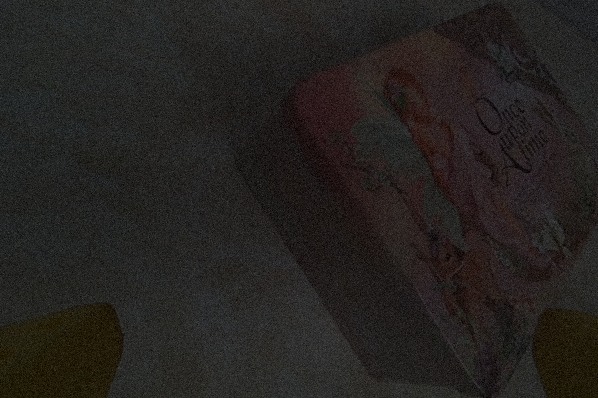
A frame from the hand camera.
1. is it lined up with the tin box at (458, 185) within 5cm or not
no
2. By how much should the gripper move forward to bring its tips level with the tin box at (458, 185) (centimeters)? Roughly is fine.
14
